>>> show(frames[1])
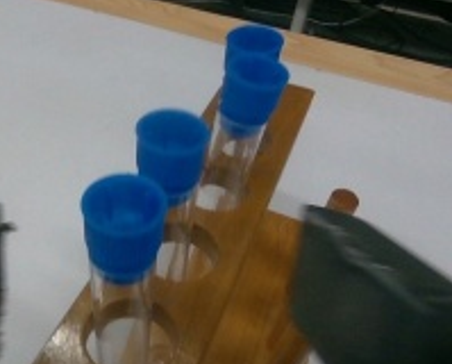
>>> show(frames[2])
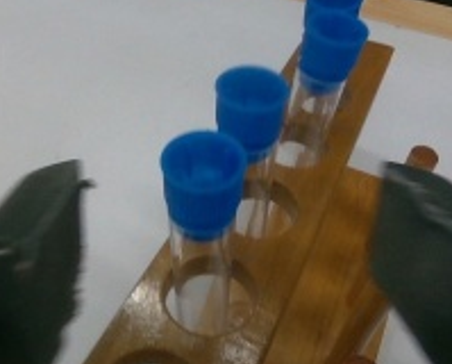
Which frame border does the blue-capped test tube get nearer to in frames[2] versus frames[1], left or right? right
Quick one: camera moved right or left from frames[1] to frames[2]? left
